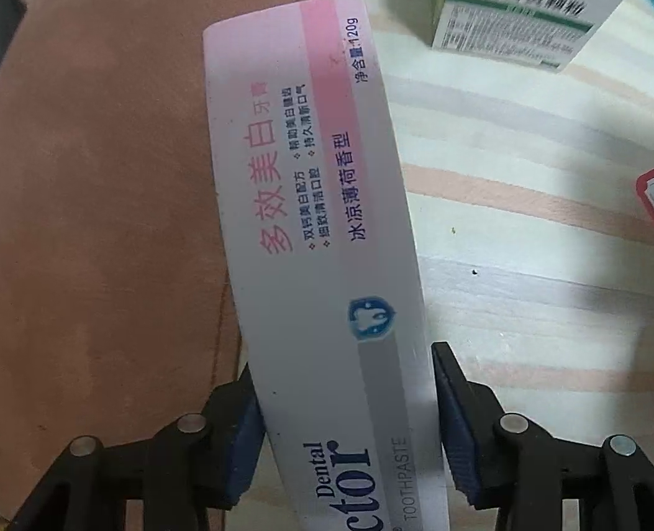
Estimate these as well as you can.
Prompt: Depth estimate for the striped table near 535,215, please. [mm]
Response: It's roughly 199 mm from the lens.

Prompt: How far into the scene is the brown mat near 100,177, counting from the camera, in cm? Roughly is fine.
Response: The camera is 23 cm from the brown mat near 100,177.

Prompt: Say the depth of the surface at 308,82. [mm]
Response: It's about 83 mm away.

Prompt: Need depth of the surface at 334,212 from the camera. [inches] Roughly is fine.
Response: That's 3 in.

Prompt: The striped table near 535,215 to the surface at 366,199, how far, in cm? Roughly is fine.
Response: About 16 cm.

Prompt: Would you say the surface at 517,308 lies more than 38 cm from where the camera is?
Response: No

